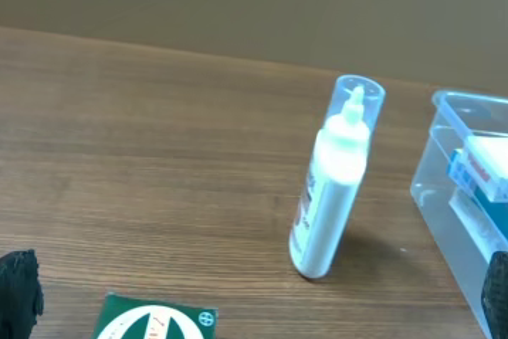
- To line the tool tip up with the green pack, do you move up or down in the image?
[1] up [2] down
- 2
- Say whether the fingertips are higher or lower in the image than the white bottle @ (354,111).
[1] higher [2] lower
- 2
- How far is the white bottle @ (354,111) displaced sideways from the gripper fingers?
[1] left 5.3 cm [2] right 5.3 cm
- 2
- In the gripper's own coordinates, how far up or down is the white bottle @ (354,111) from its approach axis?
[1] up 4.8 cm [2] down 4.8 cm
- 2
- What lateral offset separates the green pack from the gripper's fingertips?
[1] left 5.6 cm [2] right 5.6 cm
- 1
